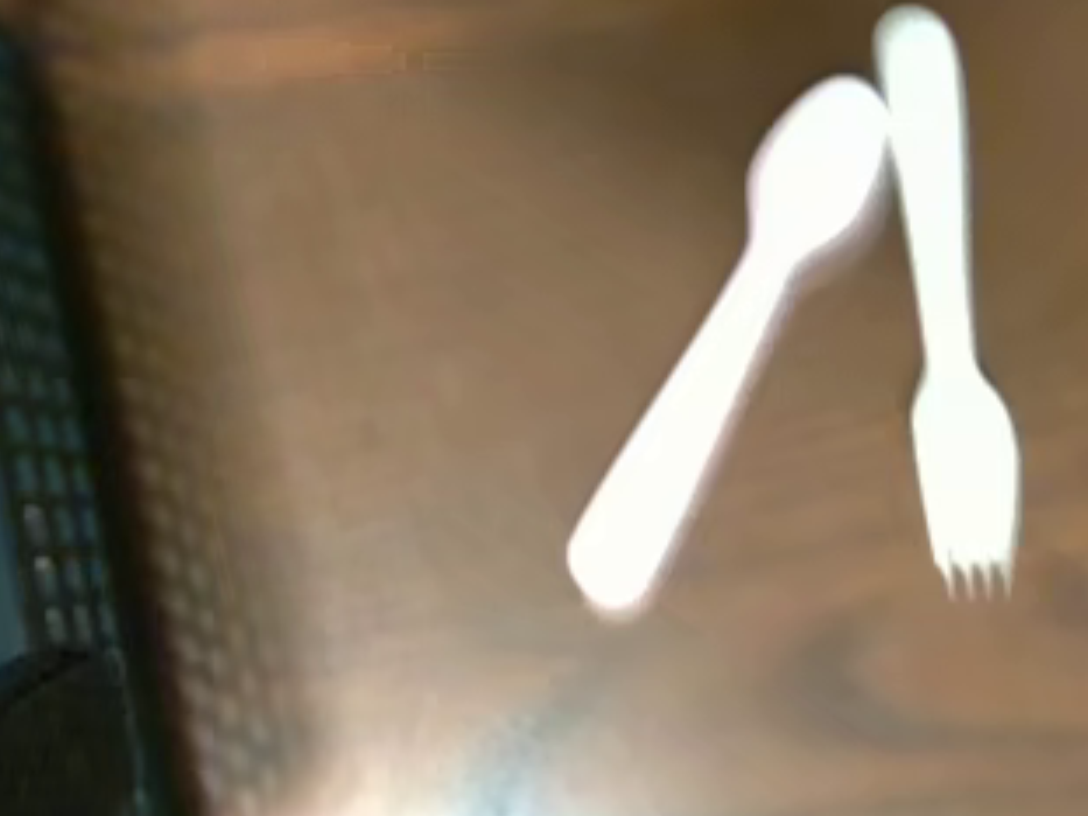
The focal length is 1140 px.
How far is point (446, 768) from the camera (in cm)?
30.8
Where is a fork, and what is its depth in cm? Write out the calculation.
Location: (960, 418)
Opposite edges: (900, 7), (987, 596)
Span in pixels = √((987 − 900)² + (596 − 7)²) = 595 px
Real span ≈ 17.2 cm
Distance from the camera = focal length × real span / span in pixels = 1140 × 17.2 / 595 = 33.0 cm
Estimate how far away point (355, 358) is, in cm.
32.3
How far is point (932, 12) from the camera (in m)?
0.34
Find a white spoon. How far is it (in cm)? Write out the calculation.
Location: (820, 159)
Opposite edges: (609, 611), (864, 81)
Span in pixels = √((864 − 609)² + (611 − 81)²) = 588 px
Real span ≈ 16.9 cm
Distance from the camera = focal length × real span / span in pixels = 1140 × 16.9 / 588 = 32.8 cm
